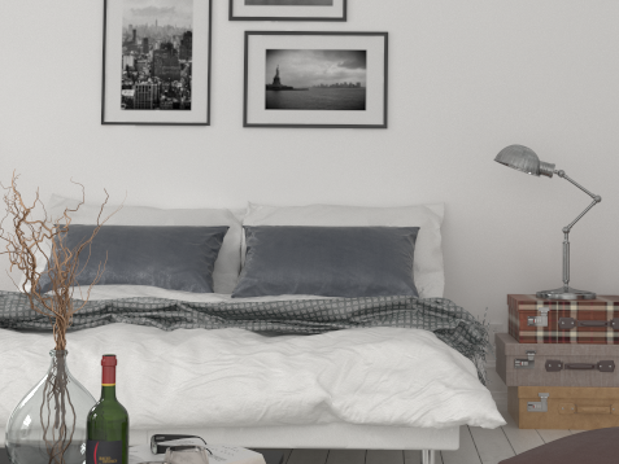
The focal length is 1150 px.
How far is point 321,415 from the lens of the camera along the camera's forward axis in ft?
11.2

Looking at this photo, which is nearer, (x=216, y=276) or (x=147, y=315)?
(x=147, y=315)

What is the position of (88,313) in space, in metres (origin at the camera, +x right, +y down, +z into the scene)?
(-0.74, 0.27, 3.95)

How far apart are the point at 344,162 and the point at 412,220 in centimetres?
51

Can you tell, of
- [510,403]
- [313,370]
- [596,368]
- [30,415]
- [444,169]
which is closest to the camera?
[30,415]

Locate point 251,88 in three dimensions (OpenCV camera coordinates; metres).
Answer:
(-0.29, -0.72, 5.76)

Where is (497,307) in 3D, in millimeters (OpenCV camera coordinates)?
(934, 376, 5685)

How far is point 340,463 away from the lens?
427cm

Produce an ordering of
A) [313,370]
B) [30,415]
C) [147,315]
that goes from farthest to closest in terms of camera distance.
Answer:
1. [147,315]
2. [313,370]
3. [30,415]

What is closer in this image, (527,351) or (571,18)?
(527,351)

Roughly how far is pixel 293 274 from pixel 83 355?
1661 millimetres

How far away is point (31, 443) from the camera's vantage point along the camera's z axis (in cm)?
242

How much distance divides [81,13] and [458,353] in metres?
3.12

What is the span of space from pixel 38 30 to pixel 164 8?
645 millimetres

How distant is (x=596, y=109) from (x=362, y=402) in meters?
2.84

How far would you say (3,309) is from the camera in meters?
3.93

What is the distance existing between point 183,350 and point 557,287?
2.68 metres

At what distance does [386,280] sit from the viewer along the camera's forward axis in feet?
16.5

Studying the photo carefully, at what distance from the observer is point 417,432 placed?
11.3 ft

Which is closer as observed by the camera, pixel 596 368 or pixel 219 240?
pixel 596 368

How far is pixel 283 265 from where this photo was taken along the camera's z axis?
5083 millimetres

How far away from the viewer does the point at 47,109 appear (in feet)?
19.2

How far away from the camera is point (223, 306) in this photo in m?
3.92
